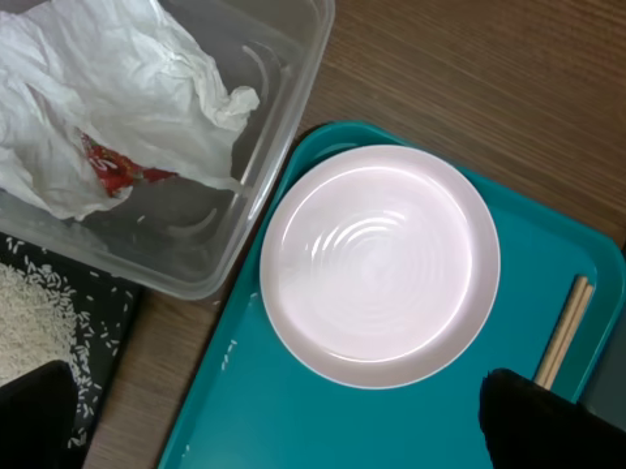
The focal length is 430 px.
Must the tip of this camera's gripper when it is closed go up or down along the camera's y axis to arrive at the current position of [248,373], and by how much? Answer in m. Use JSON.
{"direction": "down", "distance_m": 0.077}

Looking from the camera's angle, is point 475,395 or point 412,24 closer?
point 412,24

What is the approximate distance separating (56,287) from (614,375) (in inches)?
17.45

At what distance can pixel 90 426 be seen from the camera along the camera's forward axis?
31.7 centimetres

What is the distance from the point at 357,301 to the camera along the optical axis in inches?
13.45

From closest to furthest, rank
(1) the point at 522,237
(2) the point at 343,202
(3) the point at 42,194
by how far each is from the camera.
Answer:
(3) the point at 42,194 < (2) the point at 343,202 < (1) the point at 522,237

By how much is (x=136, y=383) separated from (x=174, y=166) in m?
0.181

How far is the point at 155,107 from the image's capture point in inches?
10.93

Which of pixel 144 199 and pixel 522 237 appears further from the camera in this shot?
pixel 522 237

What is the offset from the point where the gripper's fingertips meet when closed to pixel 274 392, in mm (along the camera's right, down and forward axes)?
(-24, 94, 246)

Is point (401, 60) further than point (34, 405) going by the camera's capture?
Yes

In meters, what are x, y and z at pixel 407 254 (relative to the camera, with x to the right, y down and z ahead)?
(0.074, 0.016, 0.344)

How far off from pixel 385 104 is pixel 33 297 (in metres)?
0.307

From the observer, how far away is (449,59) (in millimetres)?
343

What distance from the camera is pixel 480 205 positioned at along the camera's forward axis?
0.331 meters

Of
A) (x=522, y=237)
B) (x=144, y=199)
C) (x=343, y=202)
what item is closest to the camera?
(x=144, y=199)

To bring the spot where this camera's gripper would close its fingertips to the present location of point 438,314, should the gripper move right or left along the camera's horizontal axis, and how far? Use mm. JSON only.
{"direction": "right", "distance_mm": 109}

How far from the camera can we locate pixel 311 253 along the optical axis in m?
0.331

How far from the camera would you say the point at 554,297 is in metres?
0.373

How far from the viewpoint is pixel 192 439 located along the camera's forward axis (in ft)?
1.092

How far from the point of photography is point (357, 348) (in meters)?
0.344

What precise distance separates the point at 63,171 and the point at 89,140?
0.130 ft

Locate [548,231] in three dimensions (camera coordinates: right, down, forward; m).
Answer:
(0.195, -0.003, 0.366)

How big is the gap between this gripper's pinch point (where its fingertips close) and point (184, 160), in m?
0.204

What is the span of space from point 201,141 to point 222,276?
0.364 ft

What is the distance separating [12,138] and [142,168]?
98mm

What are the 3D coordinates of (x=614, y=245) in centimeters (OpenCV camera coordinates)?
(24.8, 0.9, 36.6)
